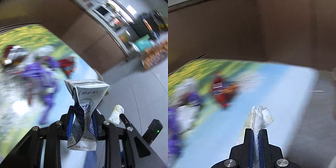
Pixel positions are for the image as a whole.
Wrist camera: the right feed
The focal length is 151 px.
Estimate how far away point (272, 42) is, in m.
1.245
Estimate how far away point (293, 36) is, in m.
1.094
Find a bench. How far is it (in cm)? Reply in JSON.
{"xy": [276, 99], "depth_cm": 35.7}
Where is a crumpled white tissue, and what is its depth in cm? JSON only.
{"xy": [260, 117], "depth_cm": 13.2}
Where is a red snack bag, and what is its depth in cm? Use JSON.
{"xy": [224, 92], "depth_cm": 36.4}
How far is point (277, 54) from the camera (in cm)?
128.9
